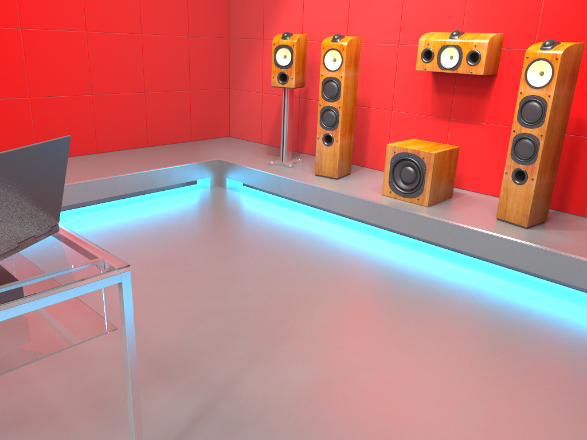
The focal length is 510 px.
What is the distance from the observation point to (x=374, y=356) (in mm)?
2135

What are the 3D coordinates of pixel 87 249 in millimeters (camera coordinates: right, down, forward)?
(-545, 78, 1346)

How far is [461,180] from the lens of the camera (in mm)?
3773

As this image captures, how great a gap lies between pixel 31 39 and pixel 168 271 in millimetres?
2313

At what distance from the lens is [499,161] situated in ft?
11.6

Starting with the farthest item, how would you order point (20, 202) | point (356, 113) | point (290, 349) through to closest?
point (356, 113), point (290, 349), point (20, 202)

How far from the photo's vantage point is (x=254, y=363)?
2053 mm

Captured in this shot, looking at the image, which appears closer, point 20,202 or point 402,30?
point 20,202

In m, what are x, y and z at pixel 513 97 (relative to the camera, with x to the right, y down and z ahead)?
(1.47, -0.82, 3.39)

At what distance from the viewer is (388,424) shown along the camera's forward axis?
175 centimetres

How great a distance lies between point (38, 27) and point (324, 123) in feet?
7.48

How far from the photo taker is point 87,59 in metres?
4.17

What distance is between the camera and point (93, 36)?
13.6 ft

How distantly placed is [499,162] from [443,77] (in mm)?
739

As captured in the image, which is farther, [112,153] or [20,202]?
[112,153]

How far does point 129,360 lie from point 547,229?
2.56 metres

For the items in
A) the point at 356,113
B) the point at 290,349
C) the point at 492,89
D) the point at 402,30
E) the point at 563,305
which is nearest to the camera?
the point at 290,349

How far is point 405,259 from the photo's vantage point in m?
3.12

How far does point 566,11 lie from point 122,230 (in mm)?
3119

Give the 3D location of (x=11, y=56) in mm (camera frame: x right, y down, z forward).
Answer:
(-2089, -1211, 3761)

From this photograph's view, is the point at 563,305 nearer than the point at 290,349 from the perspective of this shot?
No

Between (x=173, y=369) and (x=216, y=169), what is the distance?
8.69ft

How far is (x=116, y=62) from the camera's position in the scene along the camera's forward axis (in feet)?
14.3
